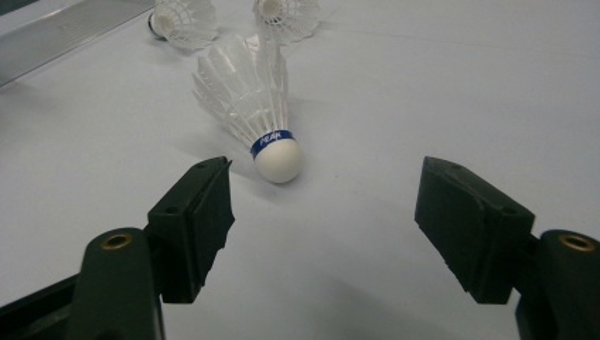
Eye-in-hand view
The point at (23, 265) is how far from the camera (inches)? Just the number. 6.1
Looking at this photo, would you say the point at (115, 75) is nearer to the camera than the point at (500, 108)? no
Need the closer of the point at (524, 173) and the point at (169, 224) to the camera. point at (169, 224)
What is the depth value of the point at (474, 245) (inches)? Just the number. 2.9
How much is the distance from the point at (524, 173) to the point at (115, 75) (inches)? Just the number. 13.0
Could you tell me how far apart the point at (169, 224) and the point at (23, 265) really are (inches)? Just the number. 5.8
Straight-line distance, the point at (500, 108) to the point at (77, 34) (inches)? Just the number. 17.9
